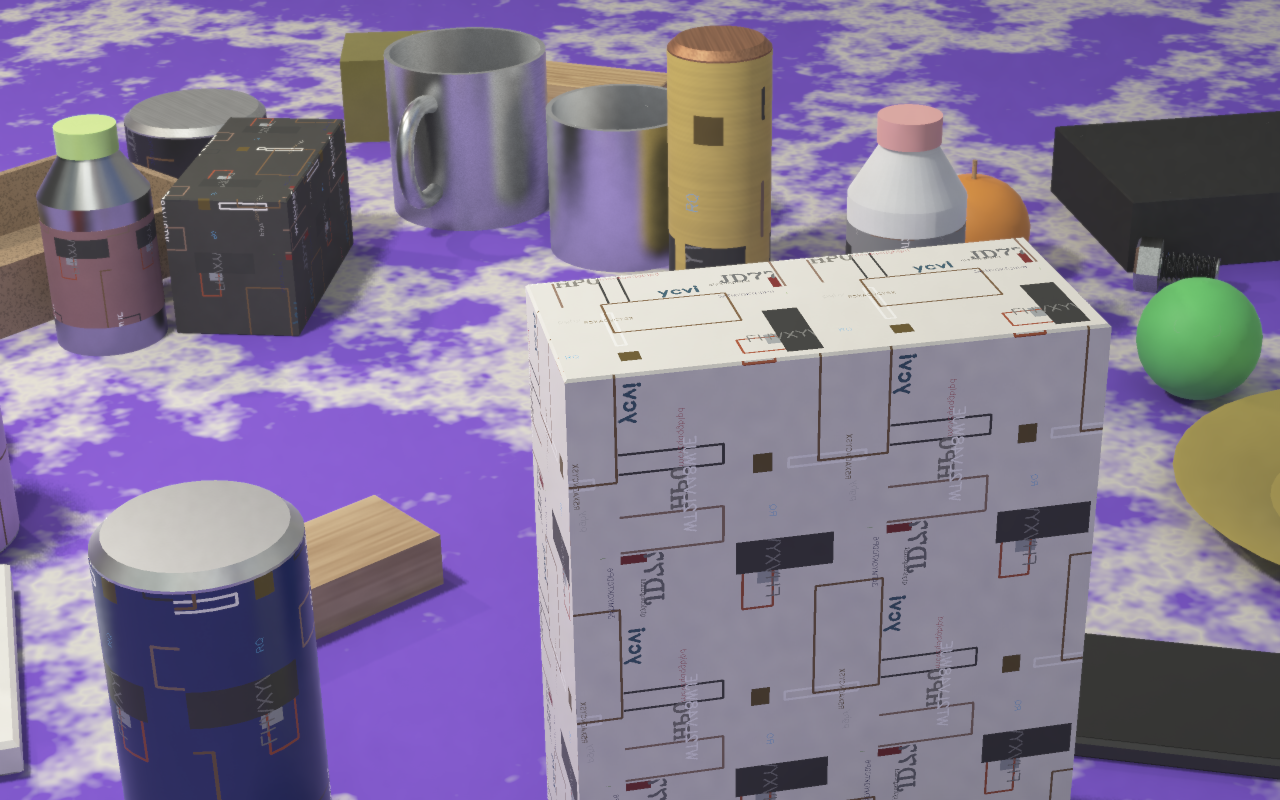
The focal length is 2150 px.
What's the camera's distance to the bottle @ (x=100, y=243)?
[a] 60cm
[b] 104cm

b

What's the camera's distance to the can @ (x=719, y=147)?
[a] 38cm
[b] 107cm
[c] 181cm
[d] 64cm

b

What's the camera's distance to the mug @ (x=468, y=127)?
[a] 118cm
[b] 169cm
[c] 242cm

a

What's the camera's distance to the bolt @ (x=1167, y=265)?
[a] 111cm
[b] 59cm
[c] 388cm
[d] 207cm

a

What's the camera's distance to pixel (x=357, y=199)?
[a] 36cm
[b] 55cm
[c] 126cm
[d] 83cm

c

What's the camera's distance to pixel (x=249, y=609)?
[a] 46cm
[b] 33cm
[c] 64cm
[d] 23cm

c

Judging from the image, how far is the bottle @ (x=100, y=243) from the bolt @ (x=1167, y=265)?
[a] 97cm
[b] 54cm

b

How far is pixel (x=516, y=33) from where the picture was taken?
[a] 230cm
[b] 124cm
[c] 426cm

b

